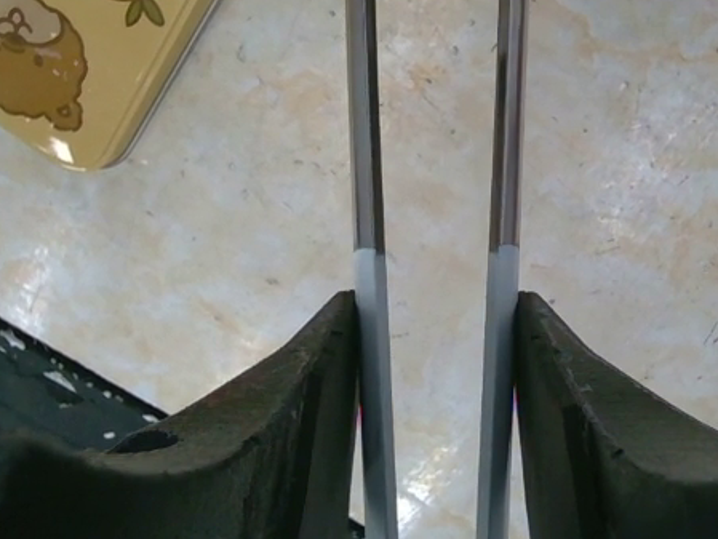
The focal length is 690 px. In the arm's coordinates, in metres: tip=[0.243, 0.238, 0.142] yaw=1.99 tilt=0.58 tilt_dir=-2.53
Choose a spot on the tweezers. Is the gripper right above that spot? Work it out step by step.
Tweezers: at (376, 373)
Where the gripper would land: (487, 168)
Gap right in the image ≈ -0.010 m
Gap up in the image ≈ -0.005 m
Image right, in the arm's axes = (cos(yaw), sin(yaw)) = (cos(1.99), sin(1.99)) = (-0.407, 0.913)
Image up, in the arm's axes = (-sin(yaw), cos(yaw)) = (-0.913, -0.407)
Move = gap right × image right + gap up × image up = -0.010 × (-0.407, 0.913) + (-0.005) × (-0.913, -0.407) = (0.009, -0.007) m
Goal = tip + move = (0.243, 0.238) + (0.009, -0.007) = (0.252, 0.231) m
Length of the move = √(0.009² + (-0.007)²) = 0.011 m
Lined up (within 0.02 m)? 0.011 < 0.02, so yes
